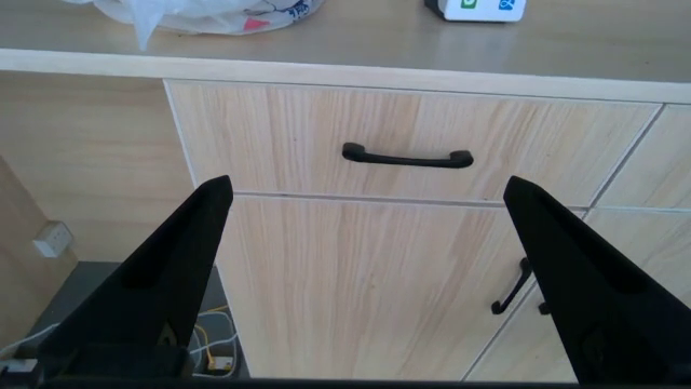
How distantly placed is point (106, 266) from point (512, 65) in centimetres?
139.9

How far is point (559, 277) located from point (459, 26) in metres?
0.370

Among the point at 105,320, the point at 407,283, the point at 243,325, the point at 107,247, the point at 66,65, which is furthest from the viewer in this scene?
the point at 107,247

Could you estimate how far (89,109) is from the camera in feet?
2.853

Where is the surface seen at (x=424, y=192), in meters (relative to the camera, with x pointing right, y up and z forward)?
(0.087, 0.007, 0.386)

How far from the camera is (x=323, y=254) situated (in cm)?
45.9

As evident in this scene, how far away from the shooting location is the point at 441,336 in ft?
2.030

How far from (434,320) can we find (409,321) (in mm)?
40

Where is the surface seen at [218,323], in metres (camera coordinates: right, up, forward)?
(-0.392, -0.391, 1.120)

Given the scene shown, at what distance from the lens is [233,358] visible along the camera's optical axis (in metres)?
1.053

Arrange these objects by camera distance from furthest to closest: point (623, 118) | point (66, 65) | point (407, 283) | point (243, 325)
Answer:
point (243, 325)
point (407, 283)
point (623, 118)
point (66, 65)

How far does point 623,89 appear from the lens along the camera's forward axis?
307mm

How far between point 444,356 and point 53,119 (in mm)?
1058

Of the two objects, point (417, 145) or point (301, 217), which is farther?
point (301, 217)

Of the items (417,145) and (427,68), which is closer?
(427,68)

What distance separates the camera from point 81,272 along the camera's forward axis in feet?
4.037

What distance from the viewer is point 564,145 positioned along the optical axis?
13.58 inches

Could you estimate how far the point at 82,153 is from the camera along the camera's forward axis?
958 mm

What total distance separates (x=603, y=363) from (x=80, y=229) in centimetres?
142.0

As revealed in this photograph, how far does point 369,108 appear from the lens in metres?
0.316

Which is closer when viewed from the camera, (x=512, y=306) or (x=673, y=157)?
(x=673, y=157)

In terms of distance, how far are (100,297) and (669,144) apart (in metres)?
0.462

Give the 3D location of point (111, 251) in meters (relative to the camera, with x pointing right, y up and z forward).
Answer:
(-0.806, -0.182, 1.239)
